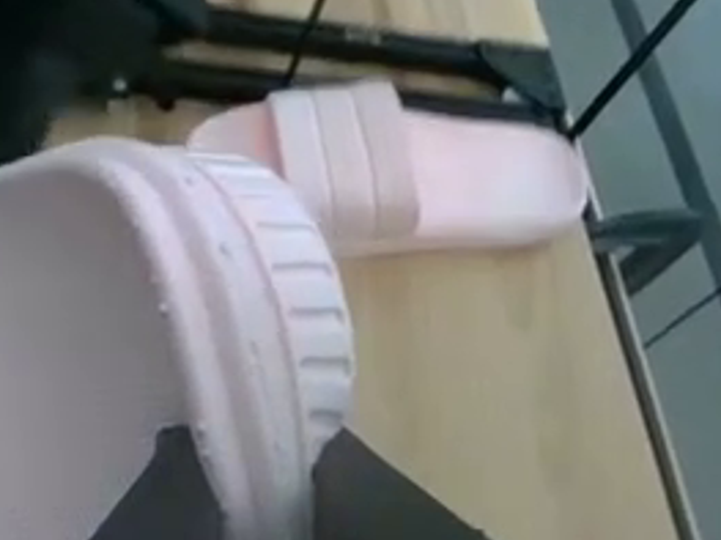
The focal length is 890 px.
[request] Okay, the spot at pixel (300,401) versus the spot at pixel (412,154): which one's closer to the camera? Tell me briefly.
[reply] the spot at pixel (300,401)
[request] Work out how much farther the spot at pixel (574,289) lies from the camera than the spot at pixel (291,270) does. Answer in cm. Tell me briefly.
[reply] 46.9 cm more distance.
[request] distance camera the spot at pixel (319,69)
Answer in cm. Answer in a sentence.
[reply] It's 64.7 cm away.
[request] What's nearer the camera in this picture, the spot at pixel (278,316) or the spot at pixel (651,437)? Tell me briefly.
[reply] Should be the spot at pixel (278,316).
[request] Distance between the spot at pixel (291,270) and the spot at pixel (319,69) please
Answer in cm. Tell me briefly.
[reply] Close to 56.0 cm.
